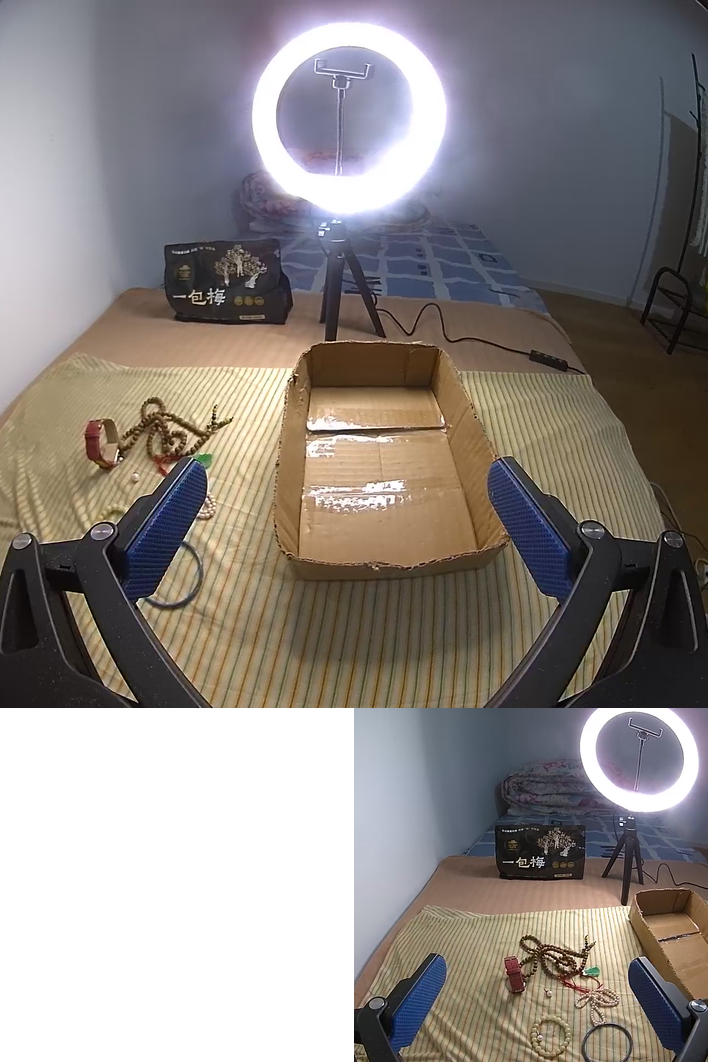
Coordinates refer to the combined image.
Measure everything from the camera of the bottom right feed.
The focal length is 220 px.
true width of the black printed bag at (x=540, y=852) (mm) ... 146
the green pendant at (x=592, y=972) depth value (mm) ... 342
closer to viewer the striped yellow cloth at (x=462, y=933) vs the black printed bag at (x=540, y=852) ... striped yellow cloth
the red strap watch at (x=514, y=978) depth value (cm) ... 30
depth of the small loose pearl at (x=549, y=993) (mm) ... 315
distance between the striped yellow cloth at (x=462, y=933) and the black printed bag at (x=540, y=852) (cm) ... 29
